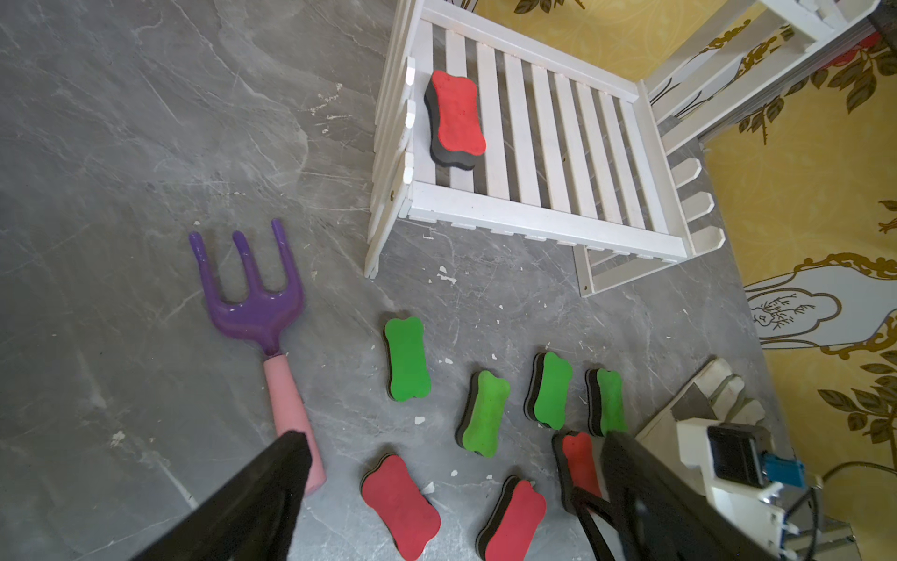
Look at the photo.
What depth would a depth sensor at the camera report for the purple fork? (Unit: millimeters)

268mm

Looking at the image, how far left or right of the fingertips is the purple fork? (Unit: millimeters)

Left by 169mm

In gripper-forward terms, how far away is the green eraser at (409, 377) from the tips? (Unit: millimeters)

158mm

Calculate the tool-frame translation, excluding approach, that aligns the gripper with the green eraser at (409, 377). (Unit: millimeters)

Left by 39mm and down by 126mm

